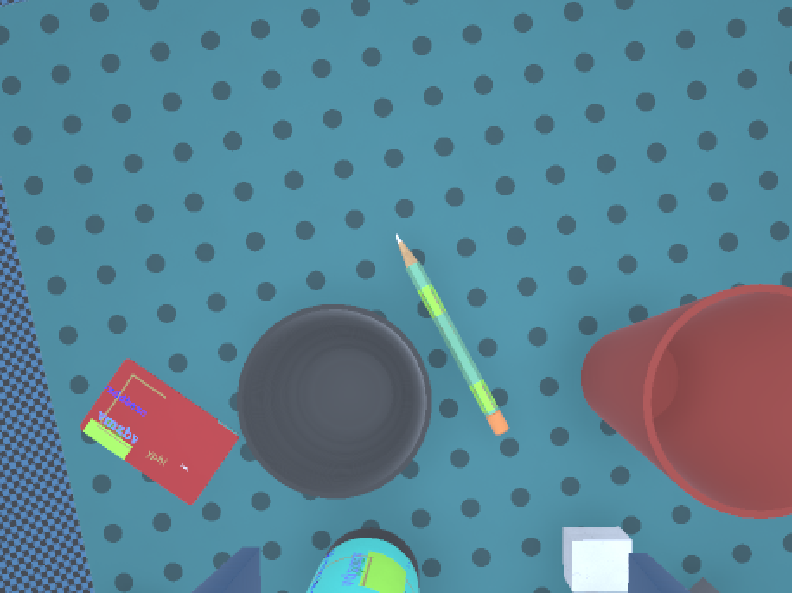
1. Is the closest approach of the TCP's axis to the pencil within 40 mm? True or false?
false
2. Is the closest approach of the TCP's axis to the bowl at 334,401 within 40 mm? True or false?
false
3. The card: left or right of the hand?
For the card, it's left.
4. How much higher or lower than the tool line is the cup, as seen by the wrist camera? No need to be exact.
Go 23 mm up.
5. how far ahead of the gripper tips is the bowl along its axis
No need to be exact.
I'd say 181 mm.
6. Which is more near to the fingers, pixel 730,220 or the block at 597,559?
The block at 597,559.
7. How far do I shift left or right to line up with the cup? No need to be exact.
Probably 150 mm to the right.
